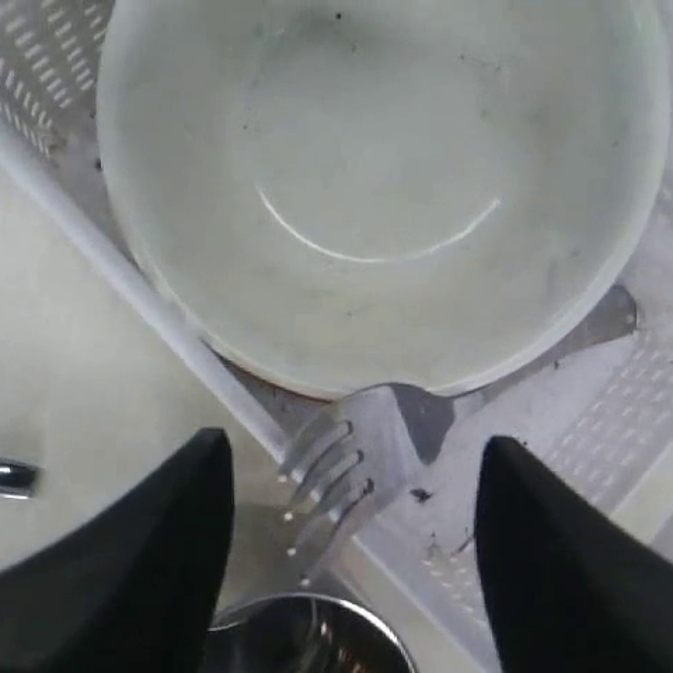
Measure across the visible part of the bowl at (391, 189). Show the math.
True size ≈ 12.7 cm
Edge pixels: (111, 199), (652, 199)
Size in pixels = 652 - 111 = 541 px
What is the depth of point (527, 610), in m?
0.093
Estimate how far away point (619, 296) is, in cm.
24.8
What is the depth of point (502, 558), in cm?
10.4
